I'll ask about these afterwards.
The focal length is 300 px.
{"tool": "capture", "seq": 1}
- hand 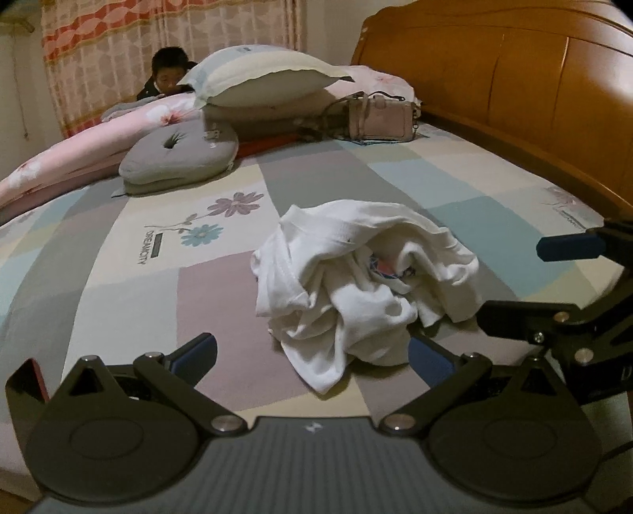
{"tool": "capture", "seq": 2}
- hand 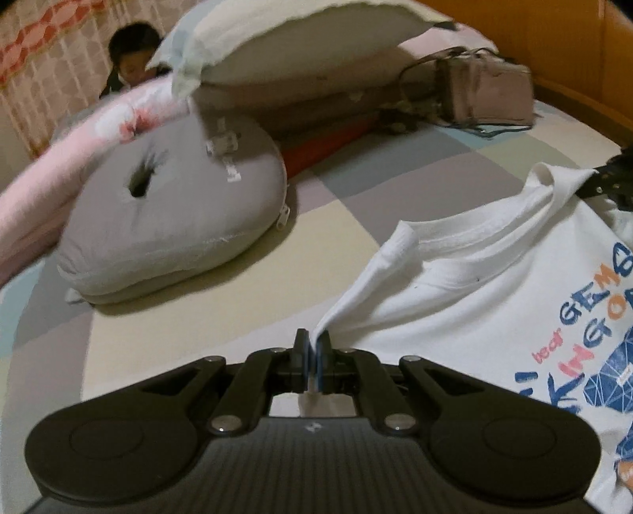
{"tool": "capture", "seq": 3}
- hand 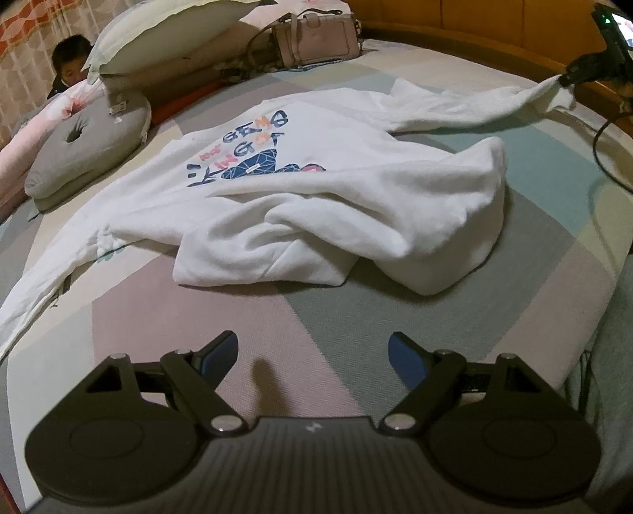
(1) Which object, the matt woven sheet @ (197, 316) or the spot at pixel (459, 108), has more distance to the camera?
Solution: The spot at pixel (459, 108)
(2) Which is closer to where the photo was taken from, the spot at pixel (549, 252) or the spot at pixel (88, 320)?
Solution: The spot at pixel (549, 252)
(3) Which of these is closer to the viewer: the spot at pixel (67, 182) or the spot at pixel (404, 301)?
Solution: The spot at pixel (404, 301)
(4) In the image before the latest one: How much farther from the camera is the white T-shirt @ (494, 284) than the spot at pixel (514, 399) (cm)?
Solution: 10.5 cm
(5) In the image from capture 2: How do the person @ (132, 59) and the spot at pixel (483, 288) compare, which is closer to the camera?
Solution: The spot at pixel (483, 288)
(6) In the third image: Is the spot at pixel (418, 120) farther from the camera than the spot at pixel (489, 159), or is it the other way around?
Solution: The spot at pixel (418, 120)
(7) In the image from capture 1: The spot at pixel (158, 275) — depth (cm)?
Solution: 38.4 cm
